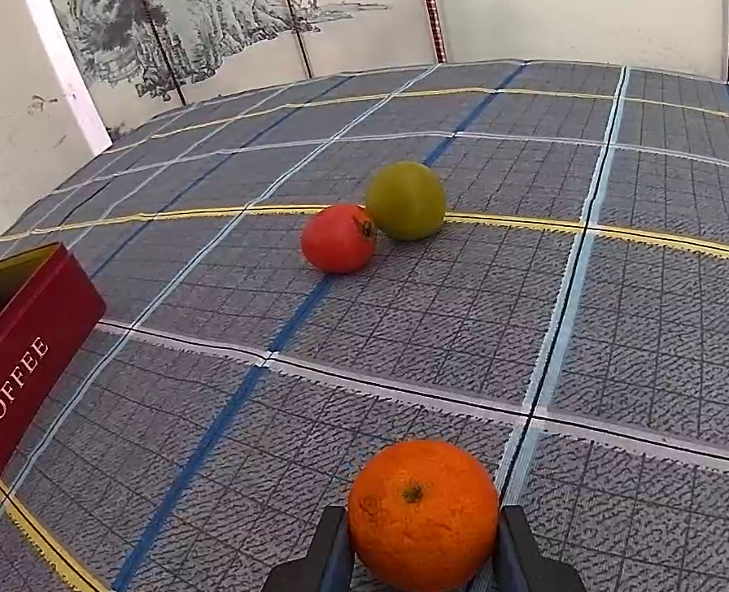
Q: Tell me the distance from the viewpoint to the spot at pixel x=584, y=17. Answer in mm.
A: 665 mm
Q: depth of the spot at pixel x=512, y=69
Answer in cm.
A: 46.0 cm
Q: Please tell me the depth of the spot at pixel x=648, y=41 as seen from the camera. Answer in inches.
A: 24.9 in
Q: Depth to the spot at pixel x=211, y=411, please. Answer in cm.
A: 18.3 cm
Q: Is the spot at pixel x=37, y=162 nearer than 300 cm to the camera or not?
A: yes
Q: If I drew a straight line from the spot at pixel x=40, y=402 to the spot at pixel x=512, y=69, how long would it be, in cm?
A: 48.7 cm
